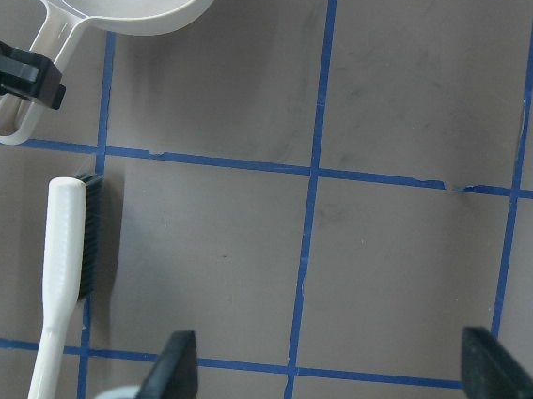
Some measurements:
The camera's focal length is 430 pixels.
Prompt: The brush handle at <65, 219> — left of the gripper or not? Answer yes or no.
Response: Yes

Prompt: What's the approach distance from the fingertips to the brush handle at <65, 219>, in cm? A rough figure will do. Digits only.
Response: 28

